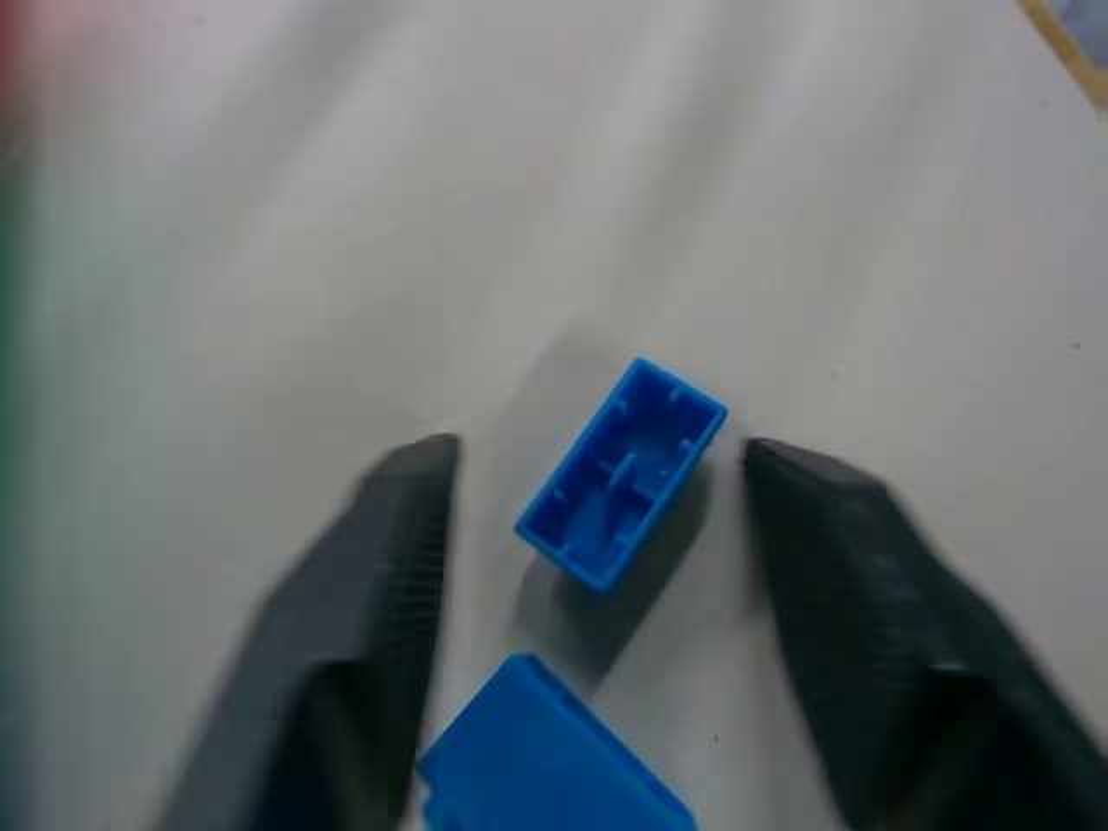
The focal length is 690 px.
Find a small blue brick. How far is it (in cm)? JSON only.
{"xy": [594, 515], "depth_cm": 10.4}
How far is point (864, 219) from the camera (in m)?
0.12
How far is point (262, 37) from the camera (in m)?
0.17
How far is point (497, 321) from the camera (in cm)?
12.7
